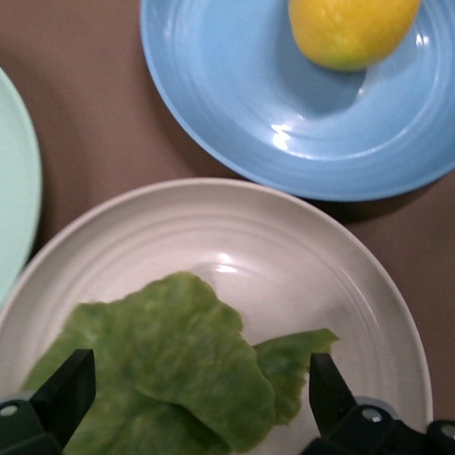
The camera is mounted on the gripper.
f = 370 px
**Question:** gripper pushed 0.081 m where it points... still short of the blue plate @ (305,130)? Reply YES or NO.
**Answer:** NO

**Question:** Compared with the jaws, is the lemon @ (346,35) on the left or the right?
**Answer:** Right

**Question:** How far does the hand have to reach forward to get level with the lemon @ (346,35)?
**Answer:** 10 mm

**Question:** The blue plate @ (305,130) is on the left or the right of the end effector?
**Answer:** Right

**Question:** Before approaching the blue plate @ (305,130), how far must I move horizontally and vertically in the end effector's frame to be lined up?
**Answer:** Right: 53 mm, up: 114 mm

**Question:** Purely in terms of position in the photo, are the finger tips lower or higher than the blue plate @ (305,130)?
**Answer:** Lower

